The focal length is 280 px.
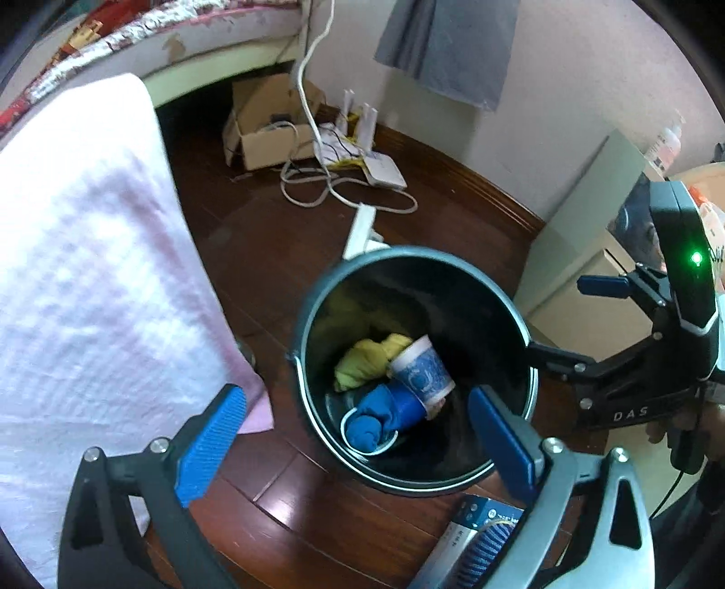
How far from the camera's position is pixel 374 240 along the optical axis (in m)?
0.536

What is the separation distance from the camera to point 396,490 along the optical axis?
18.0cm

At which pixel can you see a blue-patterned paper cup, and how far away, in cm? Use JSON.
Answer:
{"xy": [421, 373], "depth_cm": 37.8}

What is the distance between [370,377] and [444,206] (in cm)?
52.7

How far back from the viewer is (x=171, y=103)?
56.7 cm

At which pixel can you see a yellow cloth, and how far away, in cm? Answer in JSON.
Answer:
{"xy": [367, 359], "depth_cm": 42.9}

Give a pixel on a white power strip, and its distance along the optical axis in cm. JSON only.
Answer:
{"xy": [362, 229], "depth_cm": 53.0}

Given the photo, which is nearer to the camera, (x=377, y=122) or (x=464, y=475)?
(x=464, y=475)

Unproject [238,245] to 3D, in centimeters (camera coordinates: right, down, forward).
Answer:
(-25.2, -13.7, 55.6)

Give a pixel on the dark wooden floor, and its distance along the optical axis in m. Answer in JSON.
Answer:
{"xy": [271, 253], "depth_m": 0.558}

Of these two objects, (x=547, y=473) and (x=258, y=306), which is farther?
(x=258, y=306)

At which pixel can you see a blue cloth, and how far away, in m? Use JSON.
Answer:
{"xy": [375, 416], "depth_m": 0.363}

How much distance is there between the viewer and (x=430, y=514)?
0.365 metres

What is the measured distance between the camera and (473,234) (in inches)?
26.40

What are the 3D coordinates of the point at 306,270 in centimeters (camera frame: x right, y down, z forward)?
(-9.6, -7.8, 55.0)

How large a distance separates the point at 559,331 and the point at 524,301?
100mm

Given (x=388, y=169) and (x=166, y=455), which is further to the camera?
(x=388, y=169)

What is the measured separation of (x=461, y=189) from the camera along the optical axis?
73.7cm

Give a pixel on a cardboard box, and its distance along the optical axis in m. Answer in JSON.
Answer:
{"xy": [268, 136], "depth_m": 0.603}

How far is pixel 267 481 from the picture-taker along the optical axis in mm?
362

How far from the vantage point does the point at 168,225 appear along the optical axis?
0.108 m

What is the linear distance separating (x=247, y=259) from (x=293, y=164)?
1.140 ft

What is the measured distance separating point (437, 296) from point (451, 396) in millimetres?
160
